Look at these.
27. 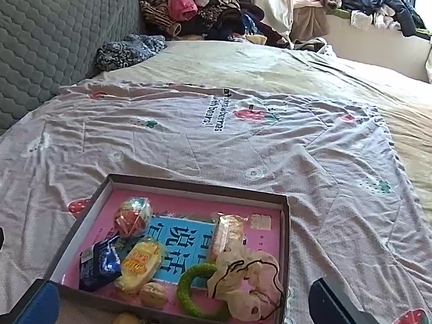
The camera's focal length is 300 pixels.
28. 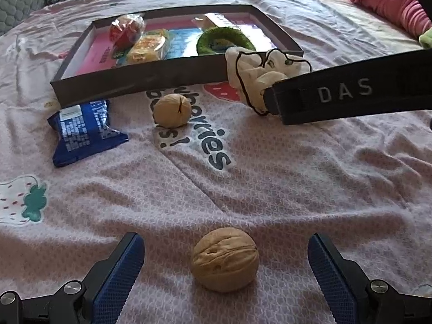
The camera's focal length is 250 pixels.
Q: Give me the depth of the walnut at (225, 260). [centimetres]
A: 11.2 cm
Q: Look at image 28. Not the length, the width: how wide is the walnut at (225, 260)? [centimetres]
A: 3.3 cm
